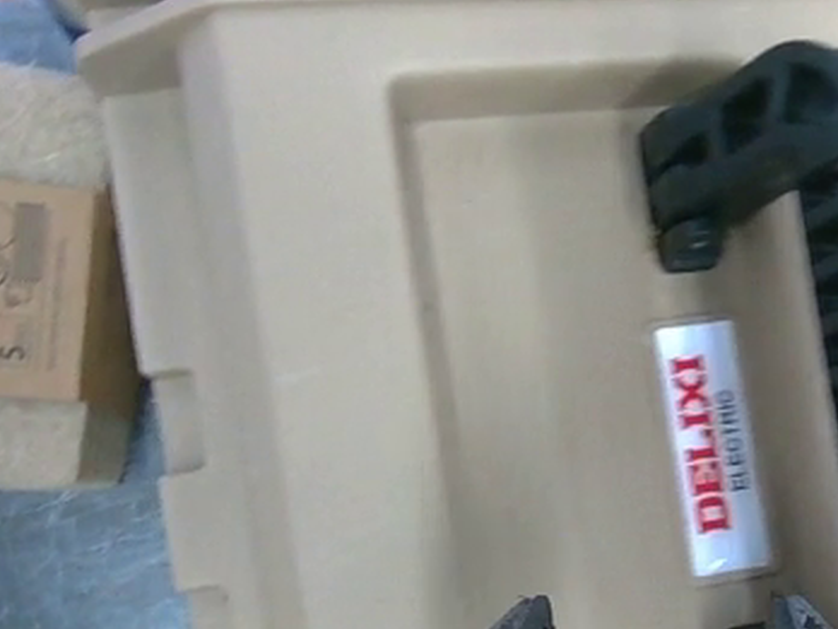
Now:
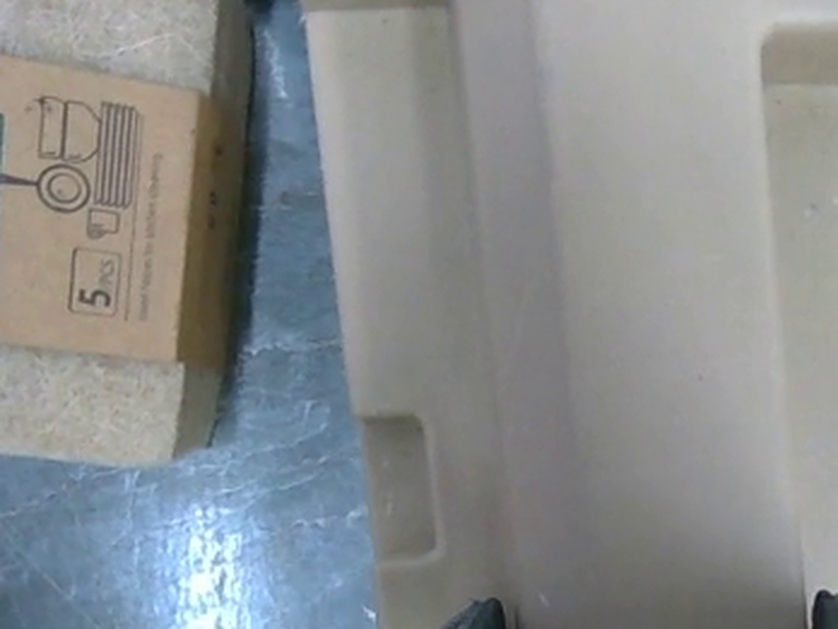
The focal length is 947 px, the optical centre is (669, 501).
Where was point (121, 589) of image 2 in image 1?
[47, 607]
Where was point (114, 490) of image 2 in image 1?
[40, 523]
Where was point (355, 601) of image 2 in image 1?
hidden
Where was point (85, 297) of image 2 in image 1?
[3, 353]
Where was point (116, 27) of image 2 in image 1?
[29, 146]
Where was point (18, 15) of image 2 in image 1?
out of view
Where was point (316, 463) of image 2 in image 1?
hidden
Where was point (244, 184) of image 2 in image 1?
hidden
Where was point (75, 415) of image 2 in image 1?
out of view
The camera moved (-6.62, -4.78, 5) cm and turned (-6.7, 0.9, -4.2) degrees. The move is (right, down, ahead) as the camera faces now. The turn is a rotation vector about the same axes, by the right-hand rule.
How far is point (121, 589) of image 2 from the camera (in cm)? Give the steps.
Match in image 1: (47, 607)
Lens distortion: too large to triangulate
Depth by eye ≈ 30.8 cm
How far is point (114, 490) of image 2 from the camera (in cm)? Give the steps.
Match in image 1: (40, 523)
Lens distortion: too large to triangulate
Depth by eye ≈ 30.6 cm
